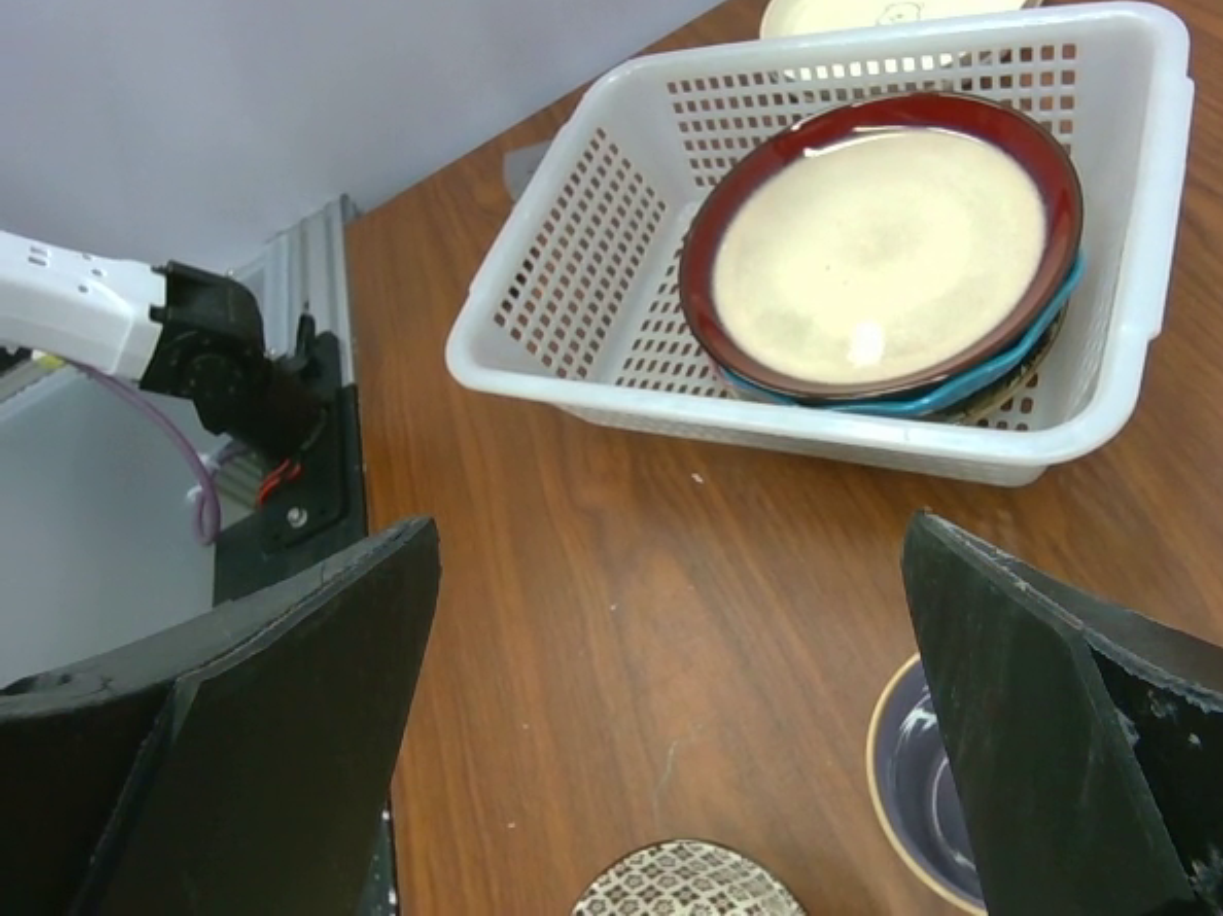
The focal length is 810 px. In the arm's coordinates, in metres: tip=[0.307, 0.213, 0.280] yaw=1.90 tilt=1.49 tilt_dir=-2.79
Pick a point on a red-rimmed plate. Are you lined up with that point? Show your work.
Red-rimmed plate: at (976, 118)
Spot straight below the gripper: (892, 800)
Offset right in the image ≈ 0.107 m
Offset up in the image ≈ 0.309 m
Image right, in the arm's axes = (cos(yaw), sin(yaw)) = (cos(1.90), sin(1.90)) = (-0.323, 0.946)
Image up, in the arm's axes = (-sin(yaw), cos(yaw)) = (-0.946, -0.323)
Move = offset right * image right + offset up * image up = 0.107 * (-0.323, 0.946) + 0.309 * (-0.946, -0.323) = (-0.327, 0.001) m
Goal = tip + move = (0.307, 0.213) + (-0.327, 0.001) = (-0.020, 0.214) m
Distance to move = sqrt((-0.327)^2 + 0.001^2) = 0.327 m
Lined up (within 0.02 m)? 0.327 >= 0.02, so no
